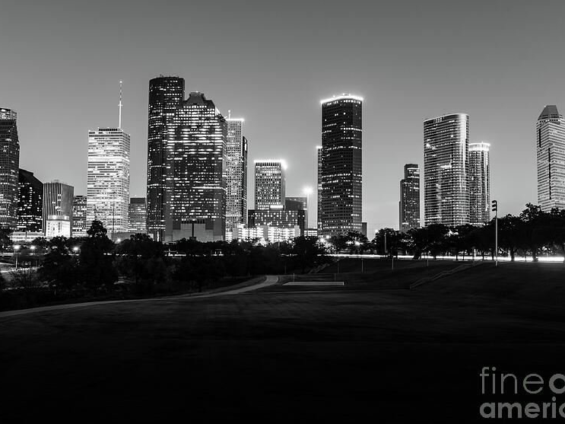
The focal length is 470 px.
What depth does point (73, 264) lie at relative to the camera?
69.2 meters

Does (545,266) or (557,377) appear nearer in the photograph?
(557,377)

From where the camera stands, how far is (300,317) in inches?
1178

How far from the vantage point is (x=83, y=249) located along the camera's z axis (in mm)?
70465

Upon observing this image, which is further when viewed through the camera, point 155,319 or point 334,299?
point 334,299

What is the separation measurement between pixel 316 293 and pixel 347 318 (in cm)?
2347

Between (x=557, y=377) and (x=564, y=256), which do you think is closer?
(x=557, y=377)

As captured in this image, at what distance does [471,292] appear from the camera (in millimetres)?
51493

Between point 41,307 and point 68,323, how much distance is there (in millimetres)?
10868

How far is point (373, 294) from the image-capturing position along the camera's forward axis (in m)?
51.0

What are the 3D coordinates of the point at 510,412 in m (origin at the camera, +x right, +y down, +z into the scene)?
(5.35, 4.70, 11.14)

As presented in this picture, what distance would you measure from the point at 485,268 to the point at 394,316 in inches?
1753

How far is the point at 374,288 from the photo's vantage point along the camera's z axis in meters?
63.0

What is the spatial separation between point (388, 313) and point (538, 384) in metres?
18.8

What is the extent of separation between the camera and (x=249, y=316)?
98.6ft

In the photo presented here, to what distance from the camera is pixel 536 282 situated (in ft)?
168

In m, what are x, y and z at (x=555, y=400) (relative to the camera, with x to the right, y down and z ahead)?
(6.94, 4.78, 12.11)

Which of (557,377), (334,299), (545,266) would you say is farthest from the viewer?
(545,266)

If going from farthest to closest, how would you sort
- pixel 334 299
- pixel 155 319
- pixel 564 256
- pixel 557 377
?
pixel 564 256, pixel 334 299, pixel 155 319, pixel 557 377

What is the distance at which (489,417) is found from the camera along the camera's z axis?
35.3 ft

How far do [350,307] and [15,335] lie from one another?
2267 cm

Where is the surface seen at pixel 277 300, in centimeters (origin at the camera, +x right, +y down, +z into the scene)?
(-42, 807, 4337)

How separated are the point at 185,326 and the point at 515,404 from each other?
1711cm
